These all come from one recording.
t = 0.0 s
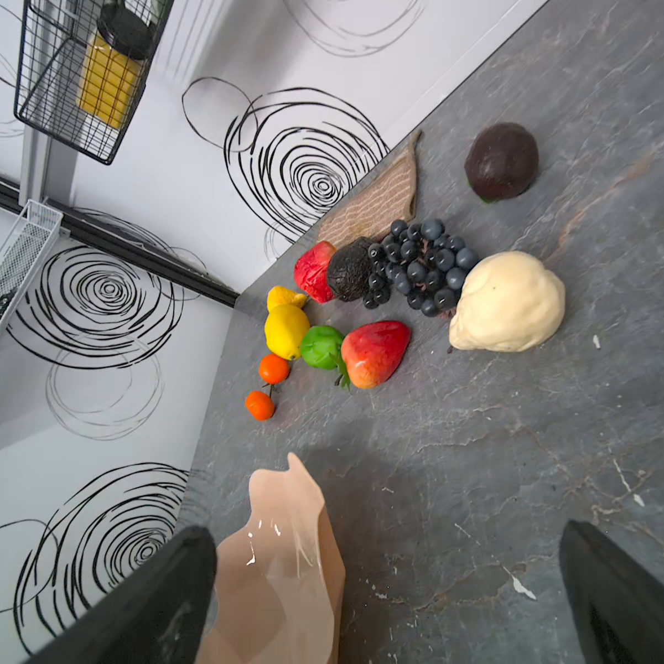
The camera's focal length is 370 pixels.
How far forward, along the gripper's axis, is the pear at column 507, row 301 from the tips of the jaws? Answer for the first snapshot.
About 15.9 centimetres.

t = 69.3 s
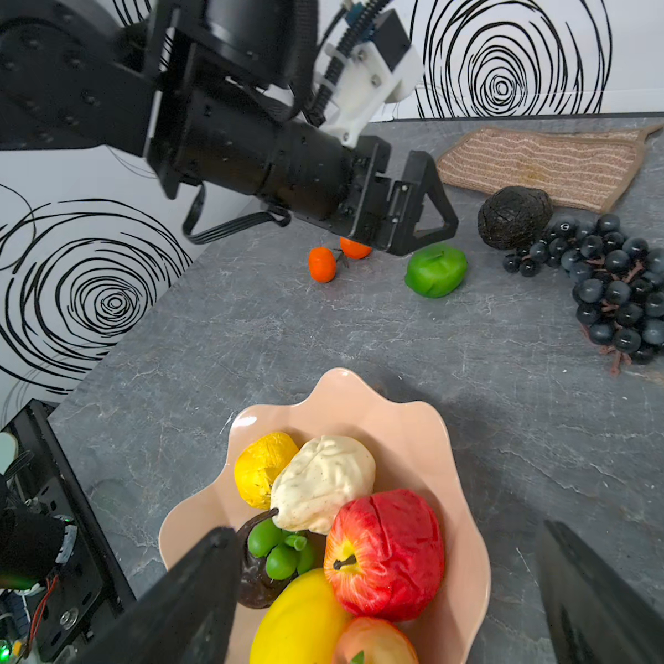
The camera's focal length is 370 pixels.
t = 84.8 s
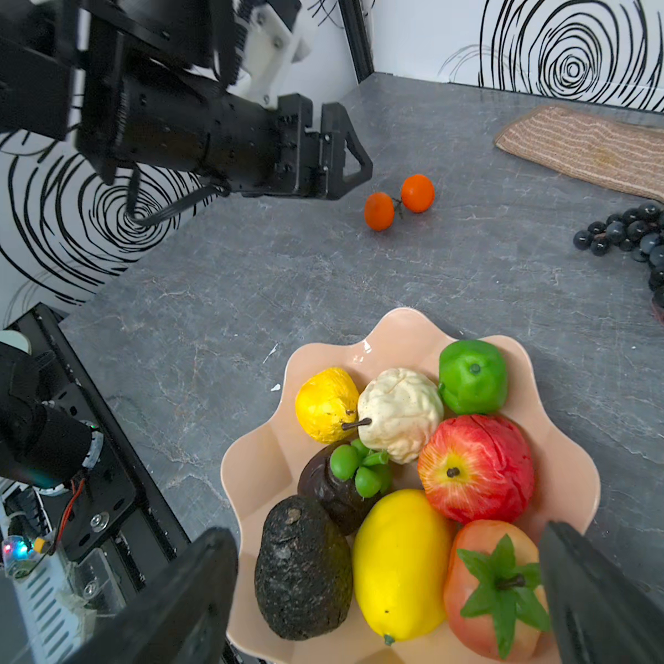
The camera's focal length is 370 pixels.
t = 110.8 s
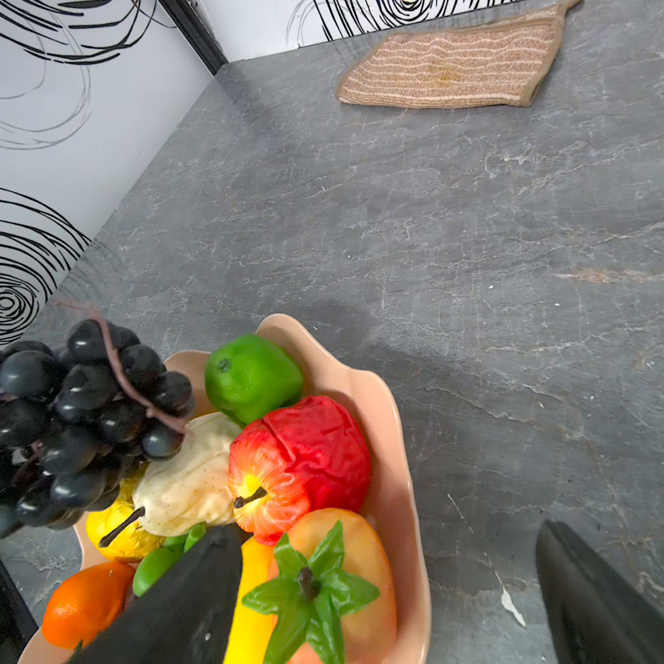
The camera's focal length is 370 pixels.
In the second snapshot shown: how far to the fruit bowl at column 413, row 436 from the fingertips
About 19.3 centimetres.

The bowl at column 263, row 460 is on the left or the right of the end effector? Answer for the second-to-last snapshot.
Left.

